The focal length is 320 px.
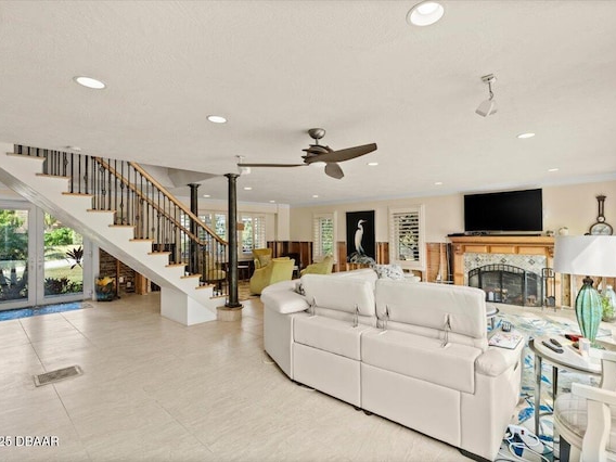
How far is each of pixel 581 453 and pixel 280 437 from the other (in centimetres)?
181

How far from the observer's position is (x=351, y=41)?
173cm

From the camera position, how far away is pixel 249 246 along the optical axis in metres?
10.6

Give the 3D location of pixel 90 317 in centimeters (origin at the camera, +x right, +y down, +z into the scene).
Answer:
(-399, 159, 595)

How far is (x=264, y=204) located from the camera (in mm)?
10631

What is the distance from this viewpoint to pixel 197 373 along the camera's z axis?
11.4 ft

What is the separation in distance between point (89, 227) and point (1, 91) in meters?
2.30

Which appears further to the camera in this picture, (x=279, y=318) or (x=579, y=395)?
(x=279, y=318)

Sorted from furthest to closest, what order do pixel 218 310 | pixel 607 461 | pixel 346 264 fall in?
pixel 346 264, pixel 218 310, pixel 607 461

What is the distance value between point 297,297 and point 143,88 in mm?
2292

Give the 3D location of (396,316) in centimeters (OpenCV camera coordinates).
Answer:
(74, 71, 261)

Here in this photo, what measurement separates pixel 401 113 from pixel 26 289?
8.09 meters

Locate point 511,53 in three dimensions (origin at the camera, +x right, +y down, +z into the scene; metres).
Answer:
(1.20, -1.04, 1.82)

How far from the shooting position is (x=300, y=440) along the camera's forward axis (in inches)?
90.5

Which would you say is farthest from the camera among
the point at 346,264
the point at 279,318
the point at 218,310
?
the point at 346,264

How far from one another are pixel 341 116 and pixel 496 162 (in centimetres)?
298

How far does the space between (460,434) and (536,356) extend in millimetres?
832

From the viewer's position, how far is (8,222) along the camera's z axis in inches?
258

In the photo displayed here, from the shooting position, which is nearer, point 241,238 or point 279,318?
point 279,318

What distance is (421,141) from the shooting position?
3542mm

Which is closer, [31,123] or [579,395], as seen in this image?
[579,395]

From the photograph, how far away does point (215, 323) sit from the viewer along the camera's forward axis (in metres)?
5.41

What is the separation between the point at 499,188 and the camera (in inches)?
264
